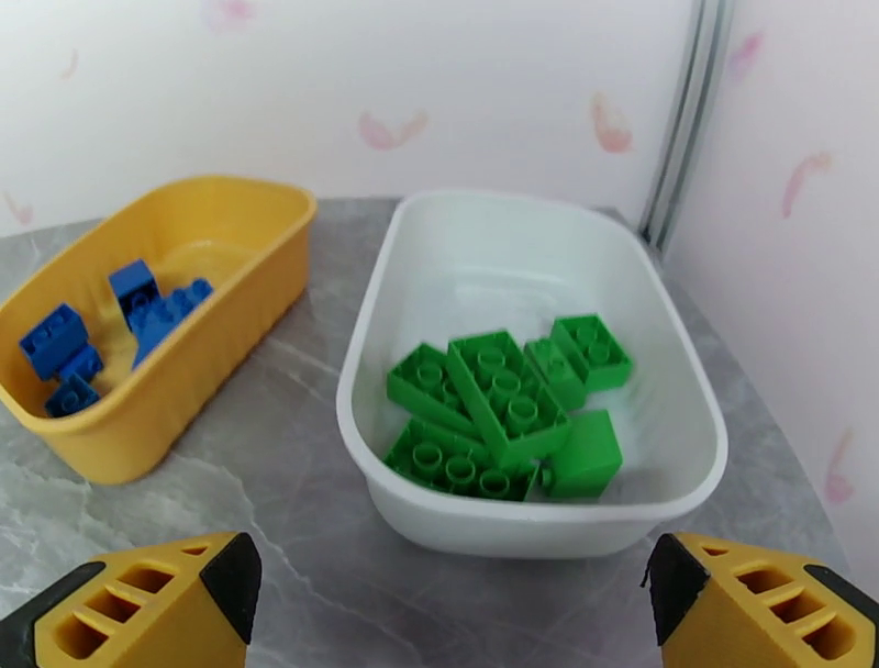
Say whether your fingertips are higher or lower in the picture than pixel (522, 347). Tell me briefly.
The fingertips are lower in the picture.
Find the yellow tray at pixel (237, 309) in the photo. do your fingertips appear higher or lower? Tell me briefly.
In the photo, the fingertips appear lower than the yellow tray at pixel (237, 309).
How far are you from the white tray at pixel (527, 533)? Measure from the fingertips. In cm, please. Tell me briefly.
Something like 7.0 centimeters.
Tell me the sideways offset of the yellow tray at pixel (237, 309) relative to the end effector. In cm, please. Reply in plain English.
11.3 centimeters to the left to line up with the yellow tray at pixel (237, 309).
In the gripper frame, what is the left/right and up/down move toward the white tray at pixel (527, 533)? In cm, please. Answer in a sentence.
In the tool frame, pointing the fingers straight at the white tray at pixel (527, 533) calls for a shift of 2.5 centimeters to the right and 4.7 centimeters down.
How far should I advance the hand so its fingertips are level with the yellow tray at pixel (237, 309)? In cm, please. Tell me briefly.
Approx. 14.8 centimeters.
